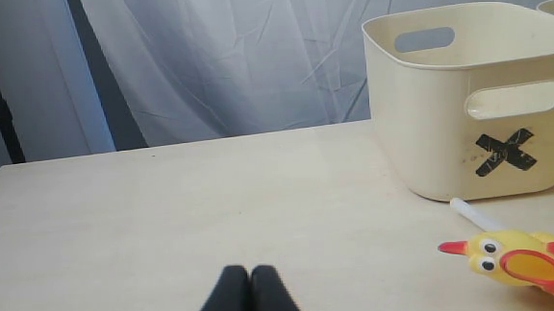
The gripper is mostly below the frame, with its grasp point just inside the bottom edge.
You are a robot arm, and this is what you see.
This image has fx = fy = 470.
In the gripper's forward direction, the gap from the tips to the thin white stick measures 315 millimetres.
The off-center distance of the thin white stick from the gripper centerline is 203 millimetres to the right.
